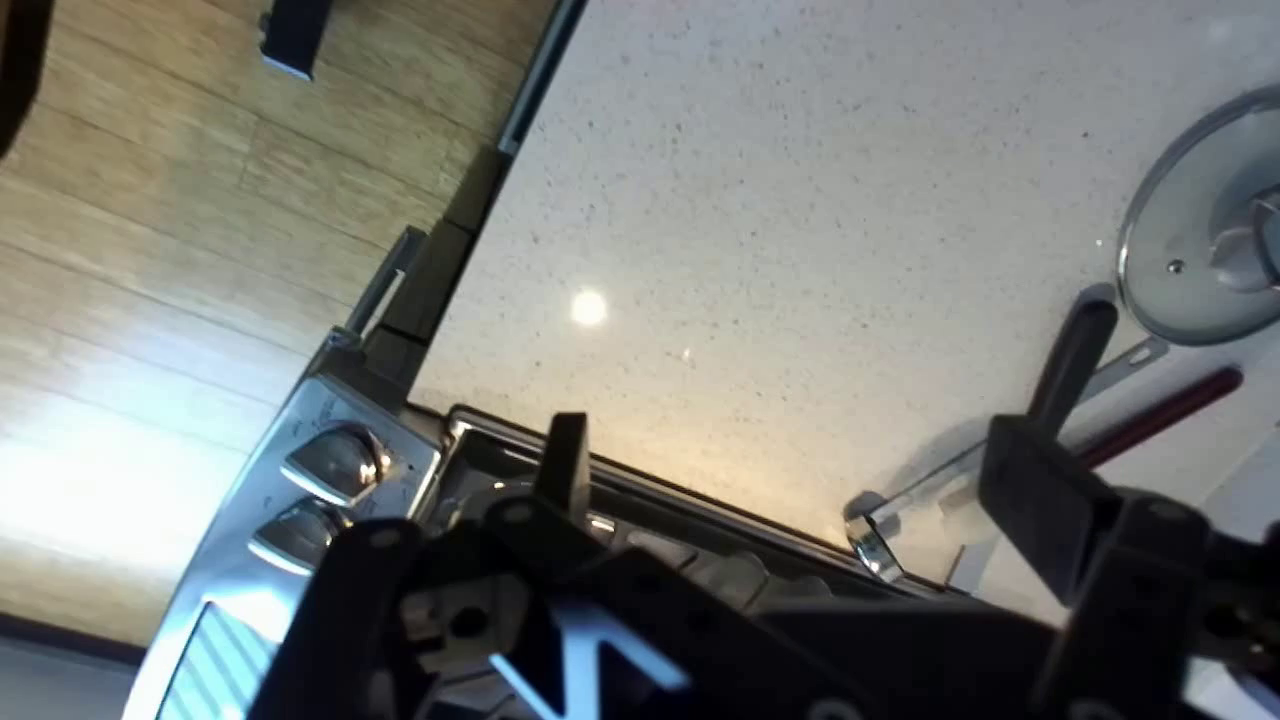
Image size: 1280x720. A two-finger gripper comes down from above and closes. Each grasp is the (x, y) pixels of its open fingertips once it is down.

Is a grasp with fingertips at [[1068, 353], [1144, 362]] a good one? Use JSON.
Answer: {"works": false, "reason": "finger_hits_object"}

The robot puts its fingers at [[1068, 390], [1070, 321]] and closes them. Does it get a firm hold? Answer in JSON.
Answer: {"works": false, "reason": "too_narrow"}

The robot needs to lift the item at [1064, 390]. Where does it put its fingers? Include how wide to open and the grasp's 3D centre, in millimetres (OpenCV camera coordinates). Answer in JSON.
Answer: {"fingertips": [[1032, 354], [1106, 359]], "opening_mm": 60, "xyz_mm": [312, -3, 540]}

